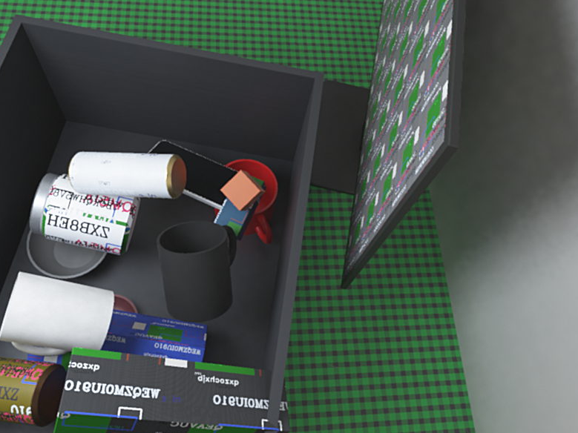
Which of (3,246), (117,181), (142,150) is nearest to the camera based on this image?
(117,181)

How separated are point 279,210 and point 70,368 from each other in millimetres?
436

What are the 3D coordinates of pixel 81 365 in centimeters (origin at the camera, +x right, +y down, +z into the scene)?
(-18.8, 13.4, 47.4)

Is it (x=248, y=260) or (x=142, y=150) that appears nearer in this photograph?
(x=248, y=260)

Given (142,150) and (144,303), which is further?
(142,150)

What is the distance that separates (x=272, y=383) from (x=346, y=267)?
0.731ft

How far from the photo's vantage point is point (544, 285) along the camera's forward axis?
58.0cm

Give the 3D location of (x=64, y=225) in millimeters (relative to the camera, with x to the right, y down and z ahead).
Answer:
(-283, 11, 660)

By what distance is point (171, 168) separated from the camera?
0.610 metres

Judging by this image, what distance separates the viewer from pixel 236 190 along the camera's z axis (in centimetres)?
64.5

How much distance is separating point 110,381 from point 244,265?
0.341 meters

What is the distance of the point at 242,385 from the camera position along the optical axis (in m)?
0.522

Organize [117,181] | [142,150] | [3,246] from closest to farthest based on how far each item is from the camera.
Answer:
[117,181], [3,246], [142,150]

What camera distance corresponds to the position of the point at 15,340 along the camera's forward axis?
53.6cm

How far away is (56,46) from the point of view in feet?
2.274

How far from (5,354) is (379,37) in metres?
0.741

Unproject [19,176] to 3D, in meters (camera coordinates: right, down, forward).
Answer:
(-0.374, -0.055, 0.729)

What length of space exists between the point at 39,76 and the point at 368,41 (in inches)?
23.29

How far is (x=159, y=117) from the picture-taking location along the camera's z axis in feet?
2.667

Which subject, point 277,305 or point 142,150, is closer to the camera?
point 277,305

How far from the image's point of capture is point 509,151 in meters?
0.648

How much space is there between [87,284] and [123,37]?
346mm

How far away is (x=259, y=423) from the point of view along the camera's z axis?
1.641 ft
